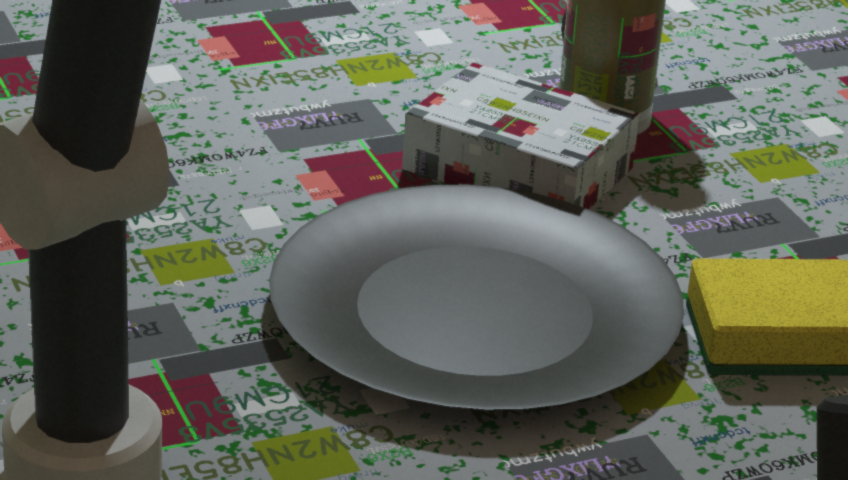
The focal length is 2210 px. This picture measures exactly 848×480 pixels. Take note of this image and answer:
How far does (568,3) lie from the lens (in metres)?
1.313

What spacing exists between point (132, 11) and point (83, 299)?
0.494 feet

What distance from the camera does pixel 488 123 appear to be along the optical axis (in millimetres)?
1259

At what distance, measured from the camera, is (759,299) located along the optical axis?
3.709 feet

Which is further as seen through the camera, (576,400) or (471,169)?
(471,169)

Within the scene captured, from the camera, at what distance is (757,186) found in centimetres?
129.2

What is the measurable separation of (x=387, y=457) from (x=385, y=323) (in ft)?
0.358

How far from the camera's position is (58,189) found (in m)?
0.901

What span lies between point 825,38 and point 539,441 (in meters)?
0.512

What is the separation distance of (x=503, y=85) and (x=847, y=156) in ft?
0.703

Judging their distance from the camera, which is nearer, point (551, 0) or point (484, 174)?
point (484, 174)

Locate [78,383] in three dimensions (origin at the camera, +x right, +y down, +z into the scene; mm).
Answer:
(-151, 63, 968)

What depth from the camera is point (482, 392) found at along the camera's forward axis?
1.075 metres

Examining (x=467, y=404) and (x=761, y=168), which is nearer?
(x=467, y=404)

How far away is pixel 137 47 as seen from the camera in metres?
0.869

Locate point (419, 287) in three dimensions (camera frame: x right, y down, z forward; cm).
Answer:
(-0.2, 2.5, 116.9)

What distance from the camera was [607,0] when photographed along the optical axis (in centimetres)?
128.6
